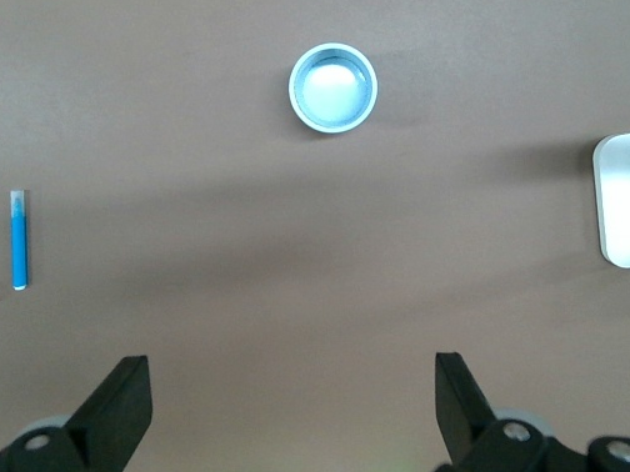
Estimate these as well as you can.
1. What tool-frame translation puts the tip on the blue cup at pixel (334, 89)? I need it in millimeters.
Go 25 millimetres to the right, 126 millimetres up and 423 millimetres forward.
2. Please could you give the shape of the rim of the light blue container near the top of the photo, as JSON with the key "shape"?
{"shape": "circle"}
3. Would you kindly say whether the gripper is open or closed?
It is open.
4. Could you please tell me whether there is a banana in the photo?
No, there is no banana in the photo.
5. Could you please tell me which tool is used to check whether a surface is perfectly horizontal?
A spirit level
